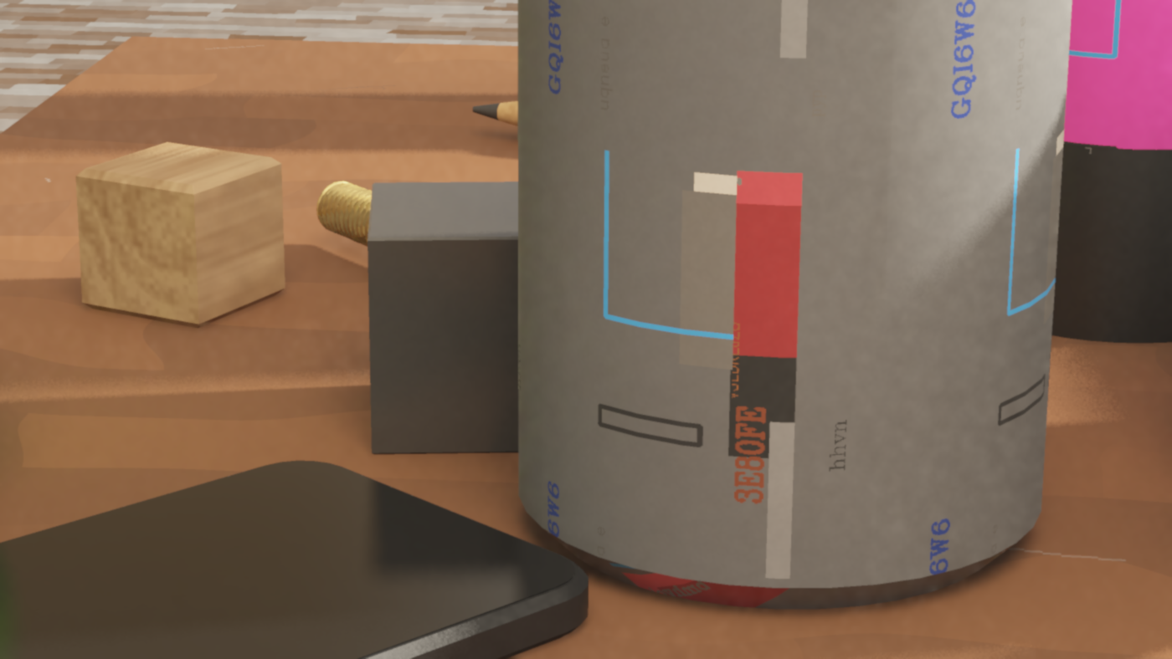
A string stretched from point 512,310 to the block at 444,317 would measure 0.012 m.
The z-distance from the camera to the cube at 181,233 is 0.537 m.
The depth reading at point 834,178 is 0.381 m.
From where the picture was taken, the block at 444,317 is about 0.465 m away.
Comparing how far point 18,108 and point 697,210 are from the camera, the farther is point 18,108.
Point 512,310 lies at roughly 0.465 m from the camera.
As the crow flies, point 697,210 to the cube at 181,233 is 0.180 m.
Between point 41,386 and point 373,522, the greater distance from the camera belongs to point 41,386.
